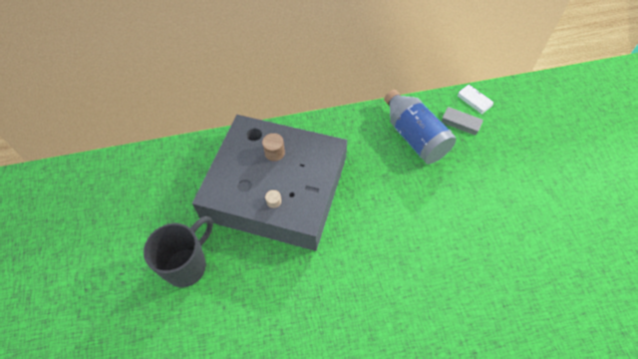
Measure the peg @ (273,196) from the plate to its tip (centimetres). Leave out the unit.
1.6
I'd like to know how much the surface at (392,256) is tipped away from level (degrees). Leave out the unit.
0
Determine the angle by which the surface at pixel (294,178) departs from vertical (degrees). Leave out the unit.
90
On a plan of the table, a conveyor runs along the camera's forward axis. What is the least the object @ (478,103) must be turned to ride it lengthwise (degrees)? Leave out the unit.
39
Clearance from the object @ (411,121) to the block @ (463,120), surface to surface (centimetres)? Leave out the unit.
3.3
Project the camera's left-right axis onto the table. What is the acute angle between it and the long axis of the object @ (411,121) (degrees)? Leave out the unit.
59
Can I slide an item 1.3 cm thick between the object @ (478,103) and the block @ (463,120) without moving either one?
yes
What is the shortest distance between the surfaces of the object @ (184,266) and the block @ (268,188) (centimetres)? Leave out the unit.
1.2
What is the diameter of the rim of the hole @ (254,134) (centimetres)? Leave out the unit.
2.8
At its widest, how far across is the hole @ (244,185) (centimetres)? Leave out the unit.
2.3
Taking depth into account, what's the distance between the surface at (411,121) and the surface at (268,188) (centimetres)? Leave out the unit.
28.1
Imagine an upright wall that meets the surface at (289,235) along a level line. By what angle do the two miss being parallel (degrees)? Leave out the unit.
0
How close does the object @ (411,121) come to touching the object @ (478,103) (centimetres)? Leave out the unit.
10.4
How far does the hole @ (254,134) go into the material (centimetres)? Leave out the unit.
2.7
